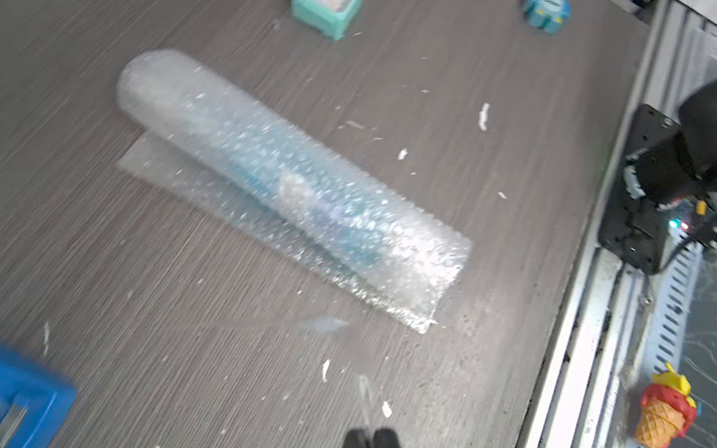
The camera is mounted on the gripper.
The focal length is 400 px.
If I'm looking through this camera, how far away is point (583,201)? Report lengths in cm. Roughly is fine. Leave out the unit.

45

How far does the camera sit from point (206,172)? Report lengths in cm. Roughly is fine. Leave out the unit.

35

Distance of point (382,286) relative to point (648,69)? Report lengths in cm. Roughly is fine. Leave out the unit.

48

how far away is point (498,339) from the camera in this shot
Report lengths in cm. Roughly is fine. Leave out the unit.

38

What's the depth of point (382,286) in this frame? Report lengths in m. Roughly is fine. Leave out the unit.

0.33

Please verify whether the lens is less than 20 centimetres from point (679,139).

No.

